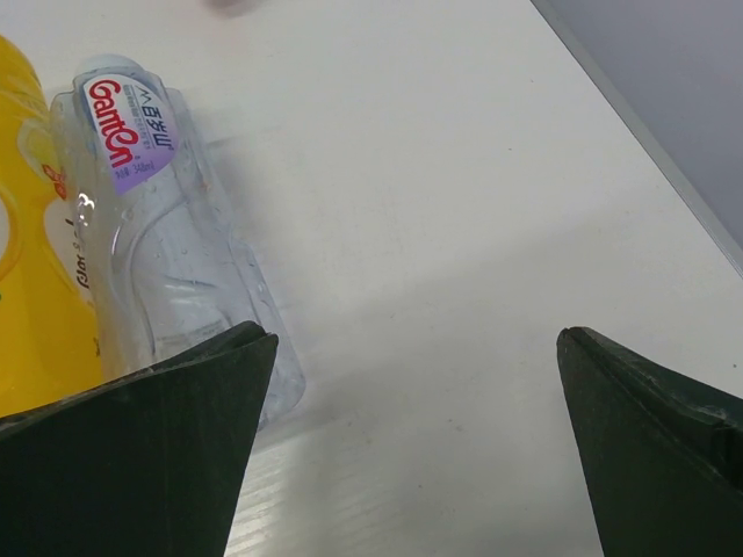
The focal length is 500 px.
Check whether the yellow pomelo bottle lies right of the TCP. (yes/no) no
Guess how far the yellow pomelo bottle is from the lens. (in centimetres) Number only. 15.5
